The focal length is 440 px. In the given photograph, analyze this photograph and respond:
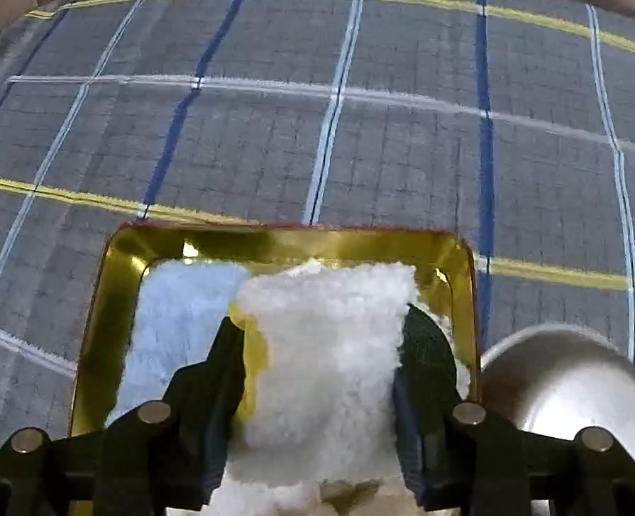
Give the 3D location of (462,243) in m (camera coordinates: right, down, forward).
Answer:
(0.065, -0.005, 0.187)

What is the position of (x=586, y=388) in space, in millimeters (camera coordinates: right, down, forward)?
(122, 63, 166)

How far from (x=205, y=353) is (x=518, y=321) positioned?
0.538ft

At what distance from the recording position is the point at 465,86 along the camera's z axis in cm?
27.7

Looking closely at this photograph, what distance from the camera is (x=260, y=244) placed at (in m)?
0.21

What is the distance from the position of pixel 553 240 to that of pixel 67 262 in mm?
304

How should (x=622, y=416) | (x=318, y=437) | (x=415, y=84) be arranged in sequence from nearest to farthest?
(x=318, y=437)
(x=622, y=416)
(x=415, y=84)

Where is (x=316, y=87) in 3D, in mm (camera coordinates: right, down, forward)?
(-1, -116, 282)

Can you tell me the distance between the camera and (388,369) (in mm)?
99

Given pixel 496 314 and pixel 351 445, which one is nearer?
pixel 351 445

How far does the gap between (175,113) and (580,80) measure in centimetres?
31.2

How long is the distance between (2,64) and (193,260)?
0.37m

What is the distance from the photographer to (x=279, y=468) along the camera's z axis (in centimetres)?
9.5

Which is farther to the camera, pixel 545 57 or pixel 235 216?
pixel 545 57

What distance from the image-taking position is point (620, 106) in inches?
10.55

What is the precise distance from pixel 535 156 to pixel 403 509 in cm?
23.0

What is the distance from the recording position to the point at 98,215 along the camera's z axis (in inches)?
10.20

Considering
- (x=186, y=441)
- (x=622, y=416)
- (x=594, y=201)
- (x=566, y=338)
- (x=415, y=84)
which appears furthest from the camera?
(x=415, y=84)

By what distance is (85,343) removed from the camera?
18.0 cm

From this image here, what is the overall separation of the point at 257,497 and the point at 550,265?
200 millimetres

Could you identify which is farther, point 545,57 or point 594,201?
point 545,57

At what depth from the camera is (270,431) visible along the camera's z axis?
0.09 meters

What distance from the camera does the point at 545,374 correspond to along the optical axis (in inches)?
6.87
